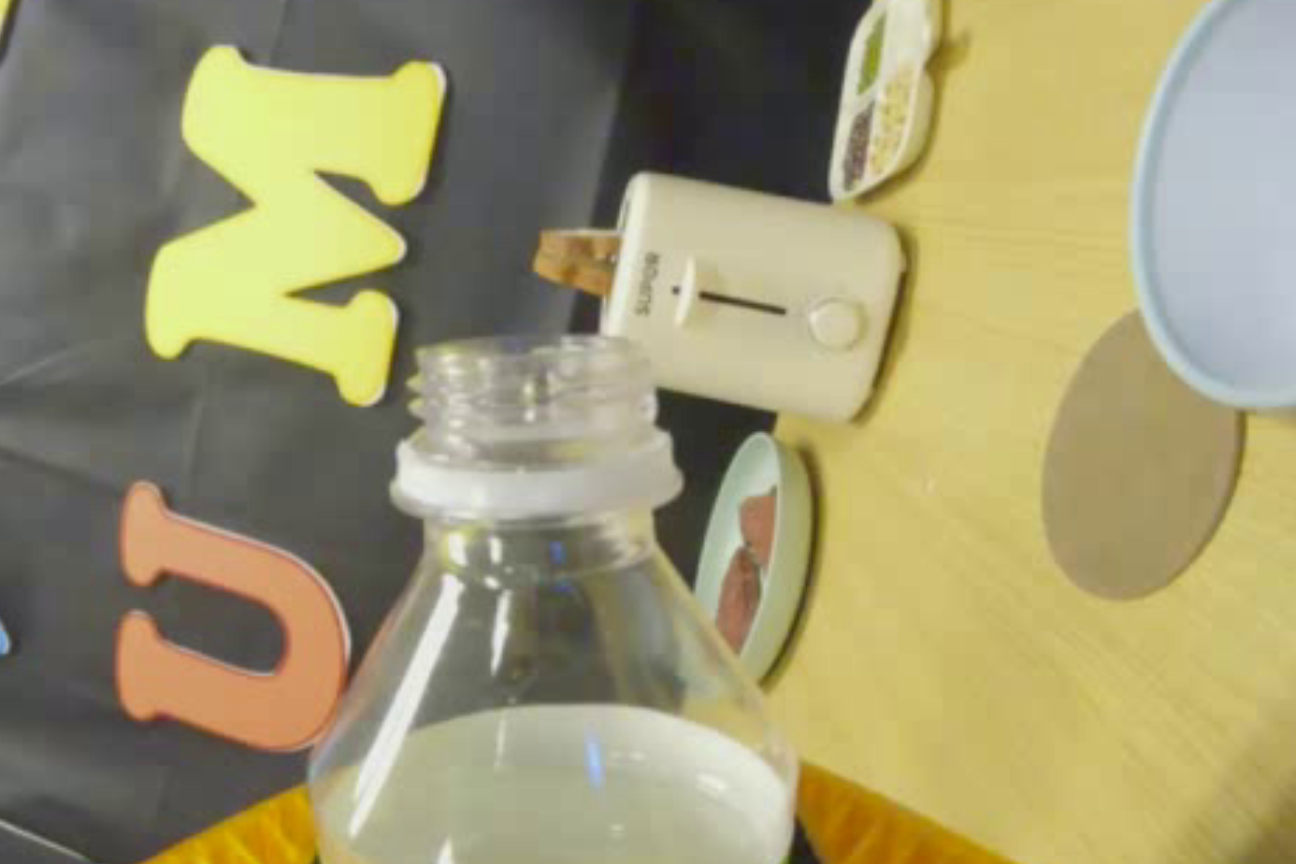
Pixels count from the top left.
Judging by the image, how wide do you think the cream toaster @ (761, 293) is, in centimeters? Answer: 16 cm
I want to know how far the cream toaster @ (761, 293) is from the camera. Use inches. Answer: 18 in
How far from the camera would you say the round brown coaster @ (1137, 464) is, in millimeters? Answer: 251 mm
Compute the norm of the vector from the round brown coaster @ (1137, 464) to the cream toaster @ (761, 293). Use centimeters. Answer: 25 cm
